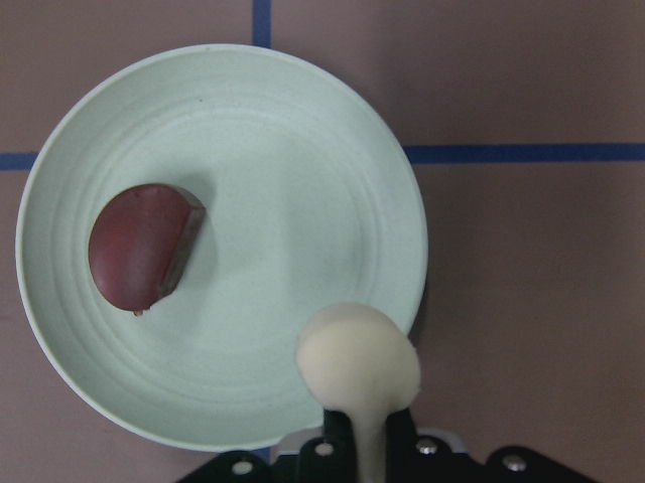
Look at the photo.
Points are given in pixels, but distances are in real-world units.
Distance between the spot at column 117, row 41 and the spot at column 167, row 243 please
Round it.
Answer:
The distance is about 12cm.
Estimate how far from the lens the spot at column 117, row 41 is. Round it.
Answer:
25cm, roughly.
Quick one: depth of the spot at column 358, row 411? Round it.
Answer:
Somewhere near 14cm.
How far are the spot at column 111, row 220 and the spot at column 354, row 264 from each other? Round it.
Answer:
About 12cm.
